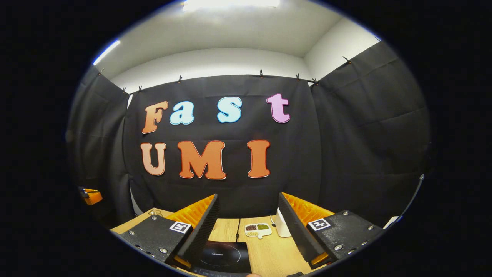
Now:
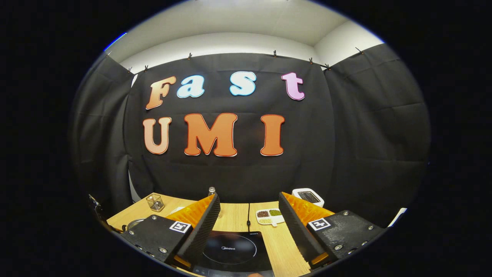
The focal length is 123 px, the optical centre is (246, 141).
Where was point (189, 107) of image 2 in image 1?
[181, 134]
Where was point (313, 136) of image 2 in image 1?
[298, 156]
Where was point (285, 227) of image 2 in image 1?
[270, 239]
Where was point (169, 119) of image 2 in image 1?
[164, 145]
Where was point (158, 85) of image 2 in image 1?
[152, 109]
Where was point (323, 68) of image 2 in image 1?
[310, 84]
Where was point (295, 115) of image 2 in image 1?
[280, 137]
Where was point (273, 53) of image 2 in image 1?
[260, 73]
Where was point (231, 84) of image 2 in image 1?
[218, 111]
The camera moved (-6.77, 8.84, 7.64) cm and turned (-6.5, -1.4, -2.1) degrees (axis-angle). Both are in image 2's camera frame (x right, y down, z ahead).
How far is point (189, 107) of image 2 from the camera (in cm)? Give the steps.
In image 1: (181, 134)
Lens distortion: too large to triangulate
Estimated depth ≈ 71.8 cm
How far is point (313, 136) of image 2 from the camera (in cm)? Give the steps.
In image 1: (298, 156)
Lens distortion: too large to triangulate
Estimated depth ≈ 80.1 cm
